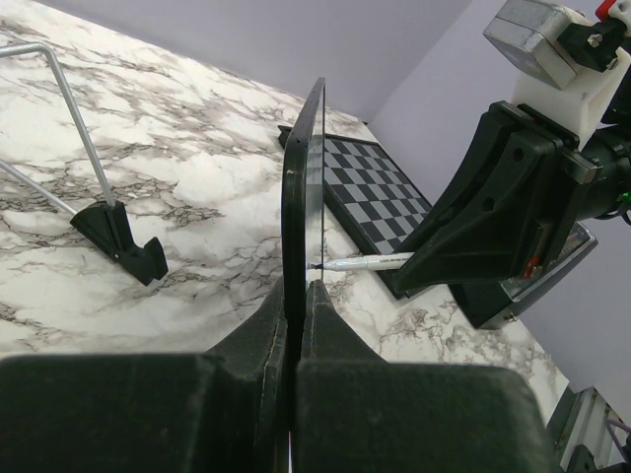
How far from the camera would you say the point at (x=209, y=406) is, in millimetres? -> Approx. 41 mm
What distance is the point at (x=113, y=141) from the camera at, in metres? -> Approx. 0.377 m
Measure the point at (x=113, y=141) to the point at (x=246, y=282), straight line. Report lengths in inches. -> Approx. 7.6 in
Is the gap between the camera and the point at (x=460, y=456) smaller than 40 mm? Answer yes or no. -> Yes
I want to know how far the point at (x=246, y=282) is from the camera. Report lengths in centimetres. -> Approx. 36.5 cm
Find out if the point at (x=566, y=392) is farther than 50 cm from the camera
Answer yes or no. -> Yes
